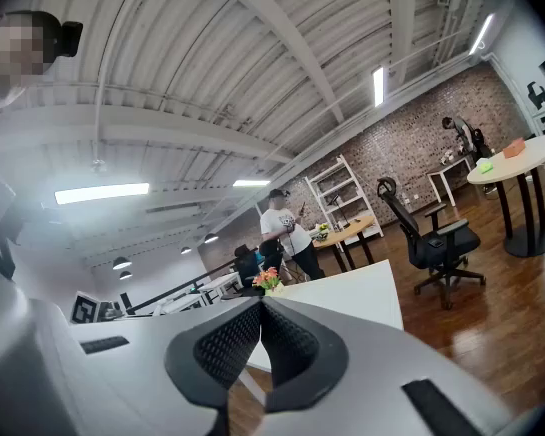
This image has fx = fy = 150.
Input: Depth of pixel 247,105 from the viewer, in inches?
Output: Roughly 77.0 in.
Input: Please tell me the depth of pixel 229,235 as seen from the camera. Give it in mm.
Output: Roughly 5329 mm.
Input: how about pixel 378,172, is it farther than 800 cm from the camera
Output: Nope.
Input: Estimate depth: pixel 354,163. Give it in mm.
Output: Roughly 3478 mm.
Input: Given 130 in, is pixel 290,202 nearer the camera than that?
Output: Nope.
